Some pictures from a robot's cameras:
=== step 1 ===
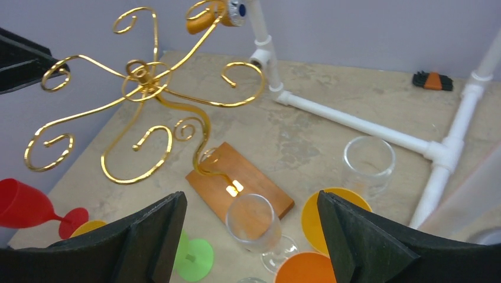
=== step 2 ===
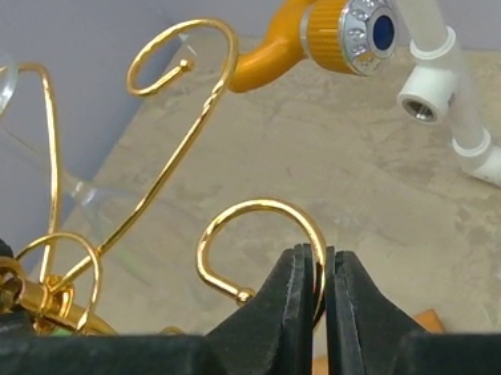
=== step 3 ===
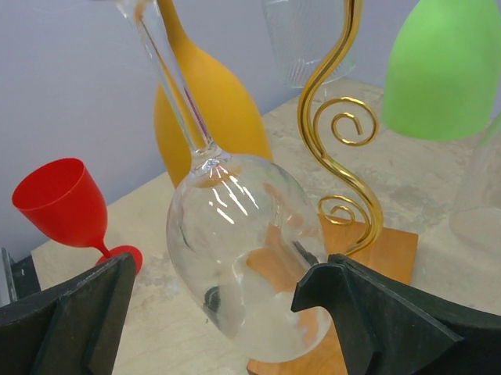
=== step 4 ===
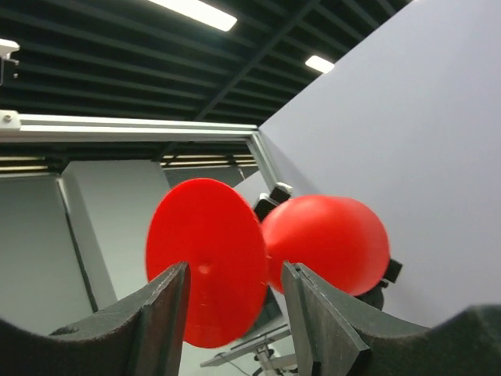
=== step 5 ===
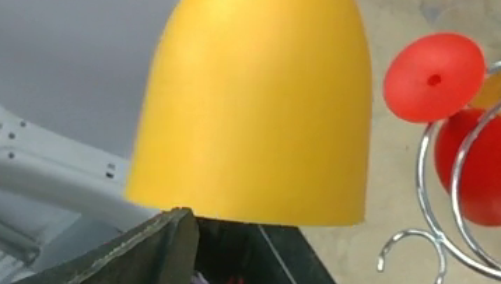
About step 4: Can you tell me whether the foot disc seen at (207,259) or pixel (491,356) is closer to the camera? Pixel (491,356).
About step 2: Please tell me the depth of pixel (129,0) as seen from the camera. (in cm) Approx. 79.7 centimeters.
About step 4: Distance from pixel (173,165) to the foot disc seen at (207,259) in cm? Approx. 269.3 centimeters.
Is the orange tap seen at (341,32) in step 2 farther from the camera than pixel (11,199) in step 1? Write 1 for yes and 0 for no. 0
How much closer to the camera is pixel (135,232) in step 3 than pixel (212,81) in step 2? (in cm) 25.4 centimeters.
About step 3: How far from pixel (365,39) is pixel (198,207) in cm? Approx. 65.3 centimeters.
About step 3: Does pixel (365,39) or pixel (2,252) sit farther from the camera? Pixel (365,39).
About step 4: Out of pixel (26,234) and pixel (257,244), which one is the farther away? Pixel (26,234).
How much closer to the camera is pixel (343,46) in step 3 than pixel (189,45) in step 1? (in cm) 64.2 centimeters.
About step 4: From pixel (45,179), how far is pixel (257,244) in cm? Approx. 238.3 centimeters.
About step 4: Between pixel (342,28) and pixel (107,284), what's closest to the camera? Pixel (107,284).
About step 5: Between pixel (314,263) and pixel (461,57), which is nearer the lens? Pixel (461,57).
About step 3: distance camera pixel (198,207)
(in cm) Approx. 14.7 centimeters.
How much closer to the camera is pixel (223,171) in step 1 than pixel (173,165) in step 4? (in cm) 222.4 centimeters.
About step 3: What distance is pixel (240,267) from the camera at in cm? Approx. 14.8 centimeters.
